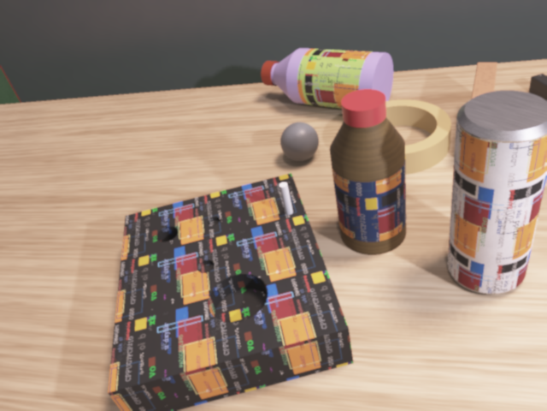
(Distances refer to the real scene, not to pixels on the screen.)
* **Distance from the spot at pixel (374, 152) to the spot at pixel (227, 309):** 15cm
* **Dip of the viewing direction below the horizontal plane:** 39 deg
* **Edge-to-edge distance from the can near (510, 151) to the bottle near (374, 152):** 4cm
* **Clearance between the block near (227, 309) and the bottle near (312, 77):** 15cm
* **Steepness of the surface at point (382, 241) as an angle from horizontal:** 89 deg
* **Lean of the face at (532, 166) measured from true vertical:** 0 deg
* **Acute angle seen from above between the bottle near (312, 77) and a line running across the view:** 31 deg
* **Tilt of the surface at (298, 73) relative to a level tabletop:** 56 deg
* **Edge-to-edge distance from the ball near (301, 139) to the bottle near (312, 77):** 6cm
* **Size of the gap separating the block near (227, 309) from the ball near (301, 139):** 6cm
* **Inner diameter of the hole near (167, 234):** 2cm
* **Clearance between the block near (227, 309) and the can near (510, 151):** 9cm
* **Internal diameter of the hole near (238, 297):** 4cm
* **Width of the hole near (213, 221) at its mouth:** 1cm
